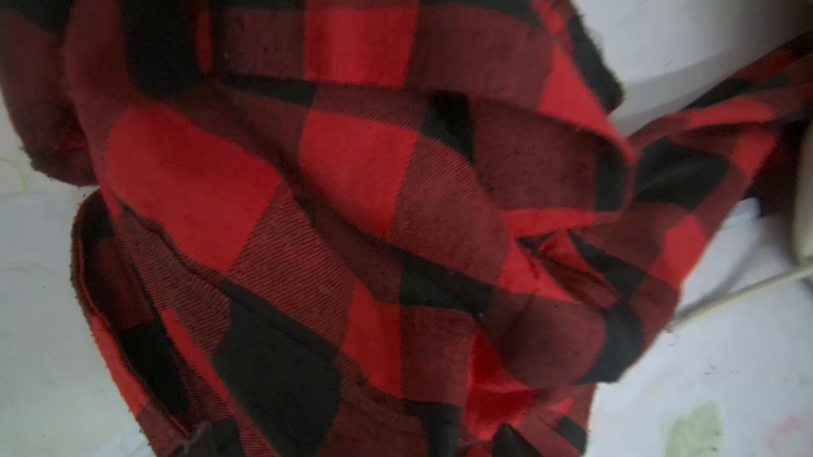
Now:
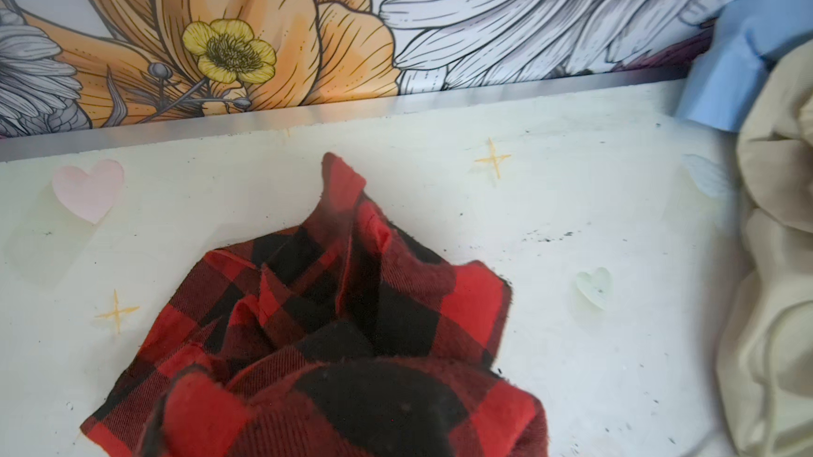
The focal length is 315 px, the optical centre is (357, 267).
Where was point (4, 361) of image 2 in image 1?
out of view
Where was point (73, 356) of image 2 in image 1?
out of view
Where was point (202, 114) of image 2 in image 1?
out of view
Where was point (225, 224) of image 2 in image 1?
out of view
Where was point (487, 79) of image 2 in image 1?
out of view
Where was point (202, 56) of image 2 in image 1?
out of view
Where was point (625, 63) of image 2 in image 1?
out of view
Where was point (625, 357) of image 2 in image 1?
hidden
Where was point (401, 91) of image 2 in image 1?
out of view
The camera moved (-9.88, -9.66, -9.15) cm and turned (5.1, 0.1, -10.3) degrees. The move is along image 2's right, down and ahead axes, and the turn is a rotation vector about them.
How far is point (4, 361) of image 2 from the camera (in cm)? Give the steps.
In image 1: out of view, so can't triangulate
Estimated depth ≈ 22.3 cm
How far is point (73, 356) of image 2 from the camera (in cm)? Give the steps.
In image 1: out of view, so can't triangulate
Estimated depth ≈ 22.8 cm
